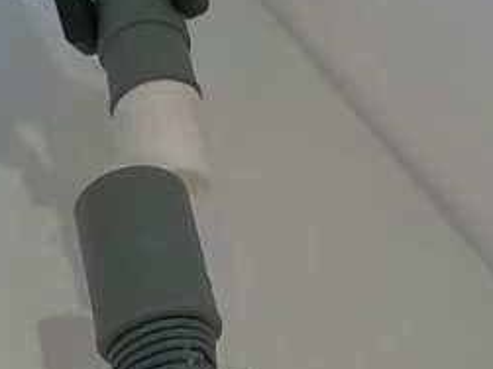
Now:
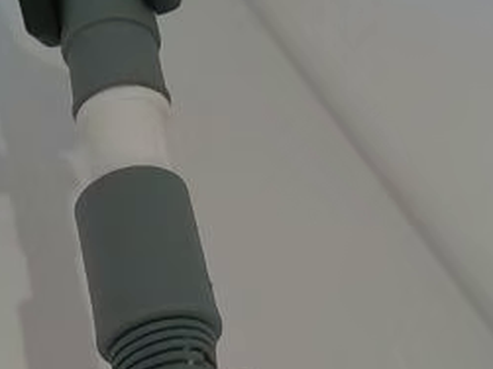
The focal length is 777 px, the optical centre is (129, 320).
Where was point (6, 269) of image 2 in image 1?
[53, 276]
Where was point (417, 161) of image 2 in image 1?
[454, 167]
